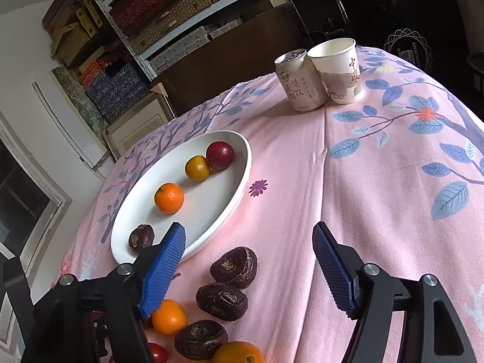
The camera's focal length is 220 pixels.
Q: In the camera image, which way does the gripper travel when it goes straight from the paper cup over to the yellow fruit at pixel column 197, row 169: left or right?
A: left
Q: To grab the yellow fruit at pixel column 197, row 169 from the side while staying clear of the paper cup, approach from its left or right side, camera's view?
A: left
